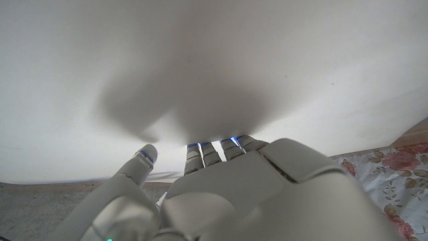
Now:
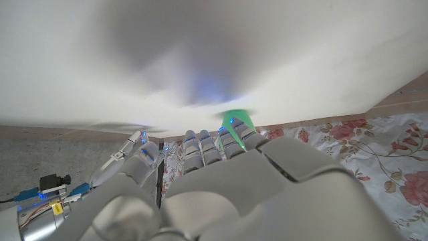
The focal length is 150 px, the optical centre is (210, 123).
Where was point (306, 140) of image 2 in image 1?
[353, 174]
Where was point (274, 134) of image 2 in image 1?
hidden
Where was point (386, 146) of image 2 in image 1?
out of view
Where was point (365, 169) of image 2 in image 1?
out of view
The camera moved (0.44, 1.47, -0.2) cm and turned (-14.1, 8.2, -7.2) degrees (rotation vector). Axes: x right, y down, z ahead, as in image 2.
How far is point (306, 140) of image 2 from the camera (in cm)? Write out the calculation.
Same point in image 1: (353, 174)
Lens distortion: small
With the camera's turn undone = (353, 174) rotated by (14.1, -8.2, 7.2) degrees = (306, 145)
Parallax in y = 145 - 140 = 5 px, too small to triangulate
Depth by eye: about 54.2 cm
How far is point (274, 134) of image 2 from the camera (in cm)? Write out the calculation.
Same point in image 1: hidden, so can't triangulate
Depth by eye: about 61.7 cm
